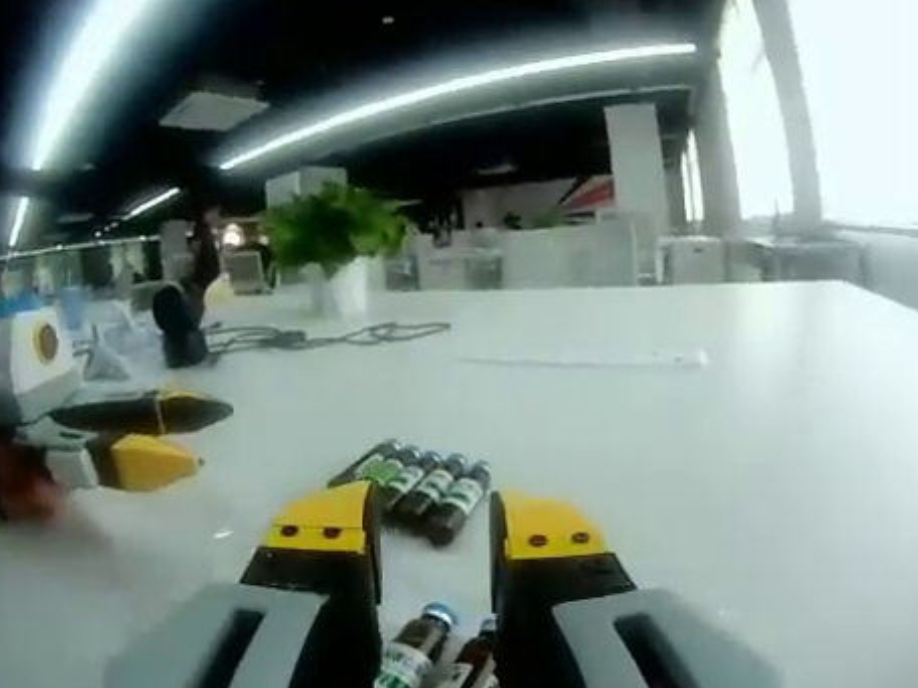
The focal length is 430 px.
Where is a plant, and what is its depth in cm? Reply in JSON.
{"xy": [339, 224], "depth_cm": 90.6}
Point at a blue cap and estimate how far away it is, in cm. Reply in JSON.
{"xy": [437, 610], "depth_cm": 13.3}
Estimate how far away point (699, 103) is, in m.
3.782
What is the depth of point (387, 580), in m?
0.170
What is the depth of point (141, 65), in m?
2.505
